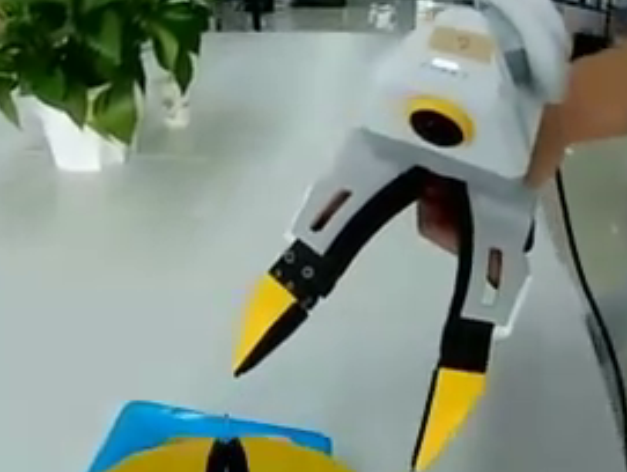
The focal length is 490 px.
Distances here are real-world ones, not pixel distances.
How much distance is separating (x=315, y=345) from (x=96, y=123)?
39.0 cm

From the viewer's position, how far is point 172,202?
1.873ft

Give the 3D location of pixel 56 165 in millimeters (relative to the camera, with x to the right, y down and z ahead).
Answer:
(-388, -108, 666)

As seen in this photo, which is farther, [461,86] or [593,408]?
[593,408]

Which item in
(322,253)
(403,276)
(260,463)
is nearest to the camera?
(260,463)

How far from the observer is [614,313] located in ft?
1.275

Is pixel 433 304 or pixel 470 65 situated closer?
pixel 470 65

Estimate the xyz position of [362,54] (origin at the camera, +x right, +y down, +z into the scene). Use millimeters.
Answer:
(151, -510, 1321)

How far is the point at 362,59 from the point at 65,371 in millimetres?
1139

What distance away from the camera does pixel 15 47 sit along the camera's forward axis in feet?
1.587

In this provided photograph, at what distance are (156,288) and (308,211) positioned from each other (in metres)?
0.254

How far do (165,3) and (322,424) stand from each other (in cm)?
51.8

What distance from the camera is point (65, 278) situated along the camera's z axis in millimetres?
435

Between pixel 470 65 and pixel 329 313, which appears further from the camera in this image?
pixel 329 313

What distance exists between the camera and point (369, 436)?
0.309 m

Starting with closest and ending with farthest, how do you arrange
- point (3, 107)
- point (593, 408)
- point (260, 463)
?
point (260, 463) → point (593, 408) → point (3, 107)

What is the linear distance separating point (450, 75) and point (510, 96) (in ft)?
0.080

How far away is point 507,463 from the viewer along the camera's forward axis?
0.286m

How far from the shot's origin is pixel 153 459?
0.304 feet

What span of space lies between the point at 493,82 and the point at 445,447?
23.9 cm

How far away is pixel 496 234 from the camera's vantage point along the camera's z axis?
21.0 cm

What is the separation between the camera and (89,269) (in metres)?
0.450

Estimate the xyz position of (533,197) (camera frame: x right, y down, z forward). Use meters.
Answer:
(0.105, -0.017, 0.214)
